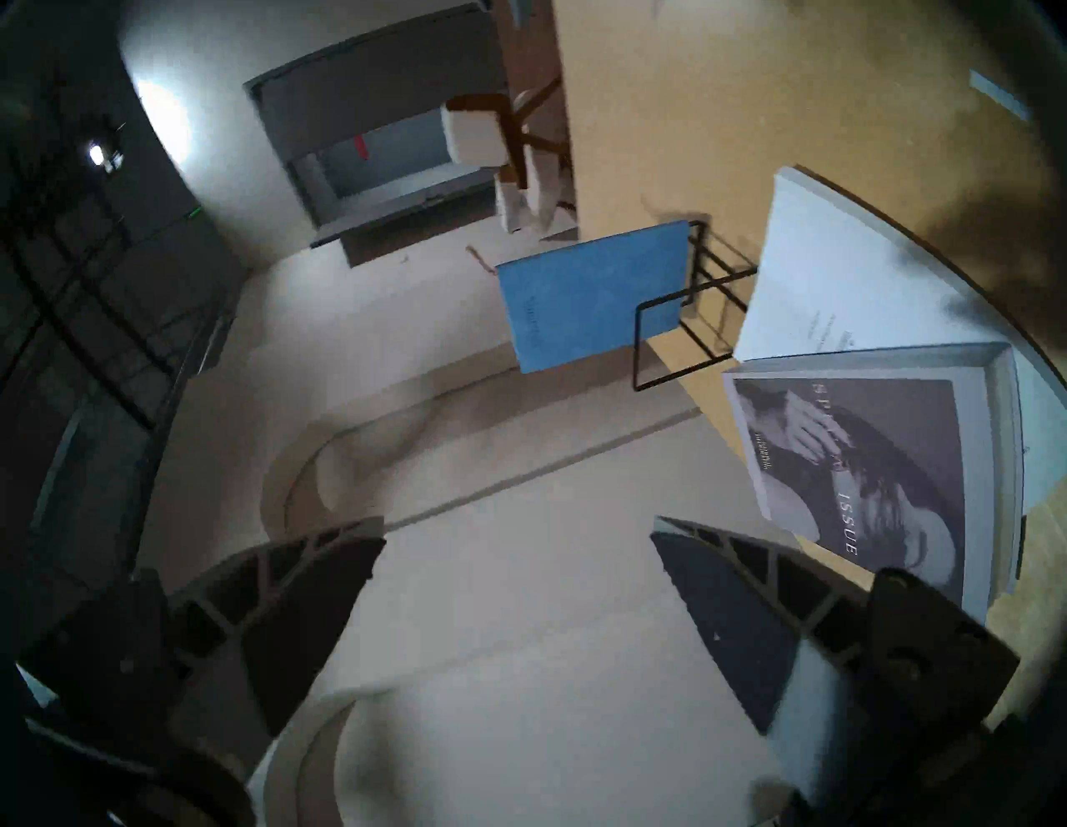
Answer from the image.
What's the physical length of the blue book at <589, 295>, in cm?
My estimate is 22.0cm.
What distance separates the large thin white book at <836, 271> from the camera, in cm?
About 27.3cm from the camera.
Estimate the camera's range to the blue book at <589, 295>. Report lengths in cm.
Depth: 45.3cm.
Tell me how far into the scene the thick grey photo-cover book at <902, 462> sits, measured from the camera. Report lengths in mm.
About 223mm from the camera.
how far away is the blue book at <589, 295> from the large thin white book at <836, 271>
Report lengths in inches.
It's about 9.6in.
